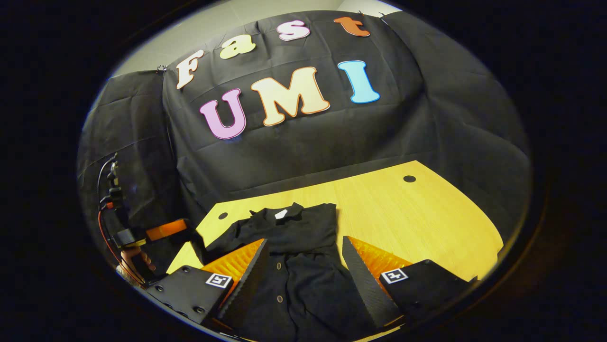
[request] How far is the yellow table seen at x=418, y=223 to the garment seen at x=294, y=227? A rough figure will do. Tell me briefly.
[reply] They're about 36 cm apart.
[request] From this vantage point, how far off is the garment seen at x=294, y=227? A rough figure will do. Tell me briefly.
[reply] Looks like 45 cm.
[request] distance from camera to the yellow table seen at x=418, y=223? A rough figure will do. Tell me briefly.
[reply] Its depth is about 33 cm.
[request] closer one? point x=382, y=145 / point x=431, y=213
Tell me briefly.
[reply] Point x=431, y=213, I think.
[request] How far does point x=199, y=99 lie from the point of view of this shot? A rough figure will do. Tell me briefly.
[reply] 68 cm from the camera.
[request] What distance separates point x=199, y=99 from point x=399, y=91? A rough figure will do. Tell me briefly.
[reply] Around 118 cm, point to point.
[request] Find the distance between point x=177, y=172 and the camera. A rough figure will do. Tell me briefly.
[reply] It's 84 cm away.
